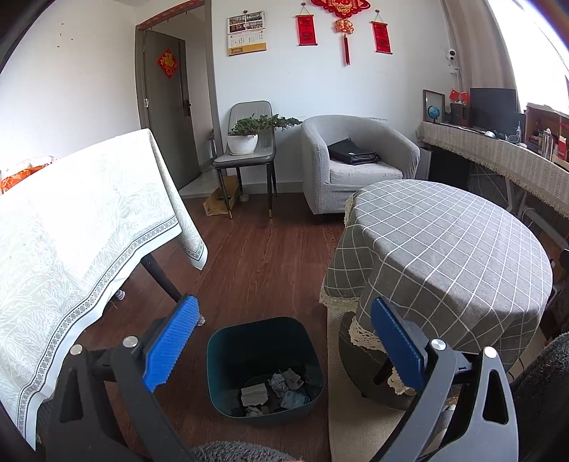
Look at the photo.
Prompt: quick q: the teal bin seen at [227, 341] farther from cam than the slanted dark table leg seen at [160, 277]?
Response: nope

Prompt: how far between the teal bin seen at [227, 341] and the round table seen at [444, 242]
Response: roughly 0.496 metres

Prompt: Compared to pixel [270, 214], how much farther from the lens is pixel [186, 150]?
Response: roughly 0.928 metres

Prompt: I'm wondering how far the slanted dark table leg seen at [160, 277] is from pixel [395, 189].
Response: roughly 0.716 metres

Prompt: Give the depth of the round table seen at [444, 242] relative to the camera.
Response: roughly 0.278 metres

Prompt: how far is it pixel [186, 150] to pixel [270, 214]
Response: roughly 1.741 metres

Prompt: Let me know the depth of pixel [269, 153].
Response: roughly 1.386 metres

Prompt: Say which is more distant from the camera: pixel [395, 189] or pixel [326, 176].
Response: pixel [326, 176]

